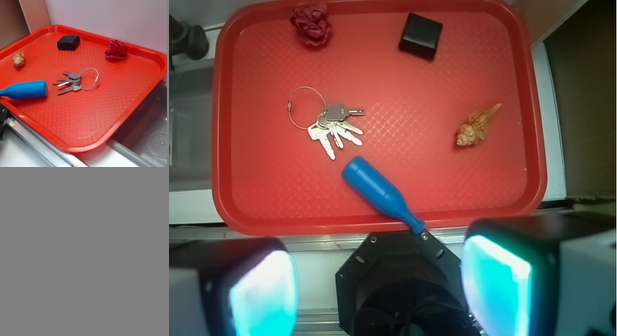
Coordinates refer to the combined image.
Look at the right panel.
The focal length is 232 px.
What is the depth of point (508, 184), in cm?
29.4
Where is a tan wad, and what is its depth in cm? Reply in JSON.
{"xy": [477, 126], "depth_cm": 26.5}
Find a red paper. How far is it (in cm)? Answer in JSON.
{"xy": [312, 24], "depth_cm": 28.1}
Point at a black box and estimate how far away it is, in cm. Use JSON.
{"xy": [421, 36], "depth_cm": 28.8}
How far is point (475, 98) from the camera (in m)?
0.301
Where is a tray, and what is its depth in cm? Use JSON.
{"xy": [239, 203], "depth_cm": 28.8}
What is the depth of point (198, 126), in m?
0.305
